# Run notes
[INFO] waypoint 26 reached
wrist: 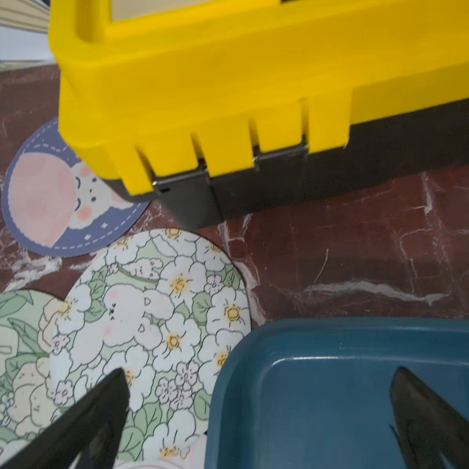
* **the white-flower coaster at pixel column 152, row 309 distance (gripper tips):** 0.182 meters
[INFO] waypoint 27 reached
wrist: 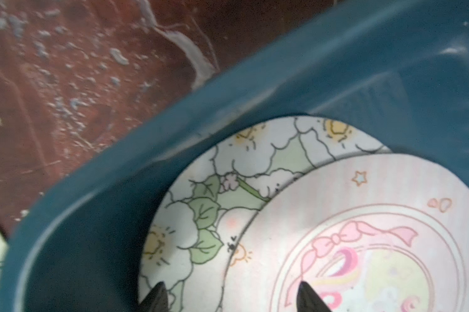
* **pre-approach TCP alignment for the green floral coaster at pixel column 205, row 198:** 0.014 meters to the left / 0.024 meters up
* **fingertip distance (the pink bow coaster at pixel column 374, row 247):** 0.090 meters
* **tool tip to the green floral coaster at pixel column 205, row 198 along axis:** 0.035 meters
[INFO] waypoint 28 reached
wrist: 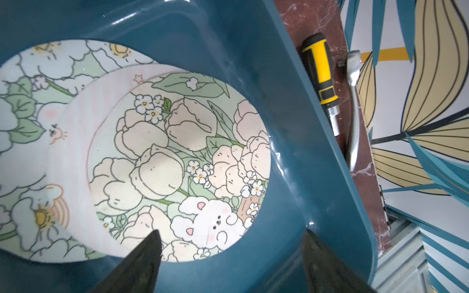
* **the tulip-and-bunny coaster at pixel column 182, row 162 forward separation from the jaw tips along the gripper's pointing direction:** 0.073 meters
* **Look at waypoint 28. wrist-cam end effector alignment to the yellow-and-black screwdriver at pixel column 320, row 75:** 0.104 meters to the right / 0.068 meters up
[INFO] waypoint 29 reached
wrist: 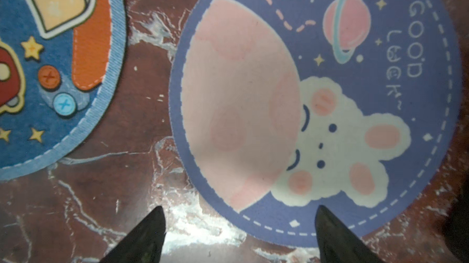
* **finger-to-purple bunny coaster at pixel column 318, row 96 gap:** 0.079 meters
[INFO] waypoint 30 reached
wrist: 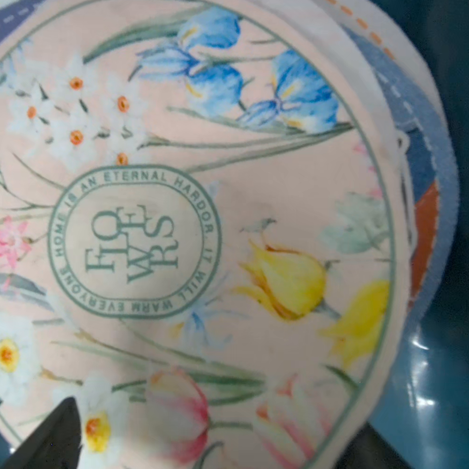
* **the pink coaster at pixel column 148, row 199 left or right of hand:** left
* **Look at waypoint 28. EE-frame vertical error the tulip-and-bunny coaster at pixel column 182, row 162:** 0.001 meters up
